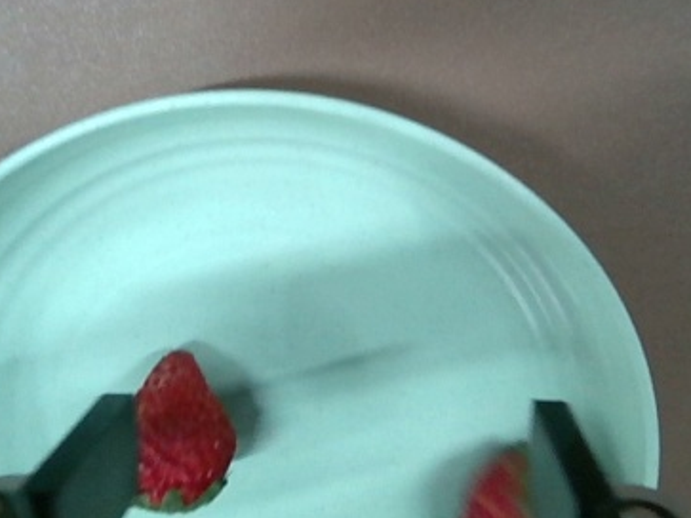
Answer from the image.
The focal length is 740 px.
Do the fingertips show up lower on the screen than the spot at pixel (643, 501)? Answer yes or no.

no

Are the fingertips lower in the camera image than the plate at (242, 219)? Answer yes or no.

yes

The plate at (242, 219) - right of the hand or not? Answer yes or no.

no

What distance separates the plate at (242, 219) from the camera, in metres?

0.187

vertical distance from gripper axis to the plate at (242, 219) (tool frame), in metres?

0.047 up

